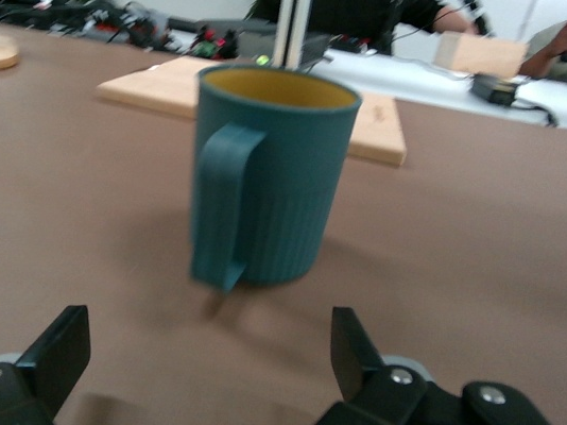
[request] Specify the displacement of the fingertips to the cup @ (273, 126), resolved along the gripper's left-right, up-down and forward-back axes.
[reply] That's 2.6 cm right, 8.1 cm up and 1.2 cm forward.
